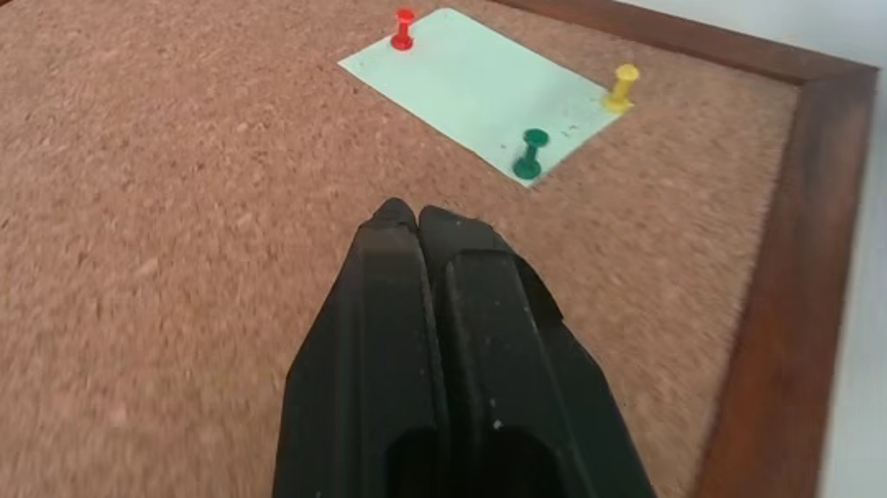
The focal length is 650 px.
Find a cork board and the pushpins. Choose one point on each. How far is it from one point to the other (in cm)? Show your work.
Cork board: pixel (84, 270), depth ≈ 14.7 cm
Pushpins: pixel (529, 153), depth ≈ 16.2 cm
Difference across the image ≈ 10.9 cm
Depth difference = 16.2 − 14.7 = 1.5 cm
Distance = √(difference across the image² + depth difference²) = √(10.9² + 1.5²) = 11.0 cm
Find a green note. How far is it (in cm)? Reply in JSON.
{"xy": [485, 89], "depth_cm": 19.1}
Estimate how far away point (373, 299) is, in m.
0.067
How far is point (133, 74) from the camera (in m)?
0.202
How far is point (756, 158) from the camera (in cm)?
16.7
